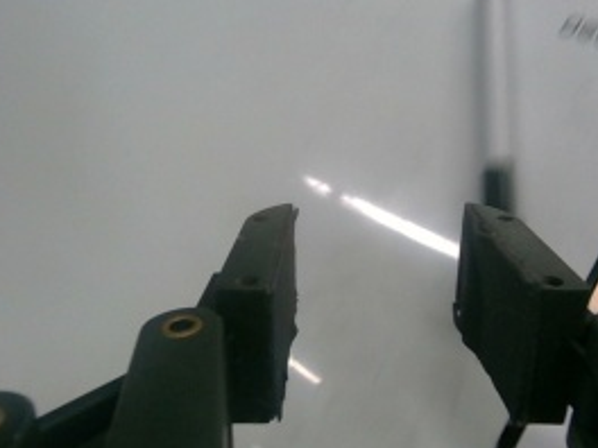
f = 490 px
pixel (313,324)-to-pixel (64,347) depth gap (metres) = 0.05
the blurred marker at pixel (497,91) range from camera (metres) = 0.17
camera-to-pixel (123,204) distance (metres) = 0.24
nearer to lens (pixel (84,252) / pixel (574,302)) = pixel (574,302)
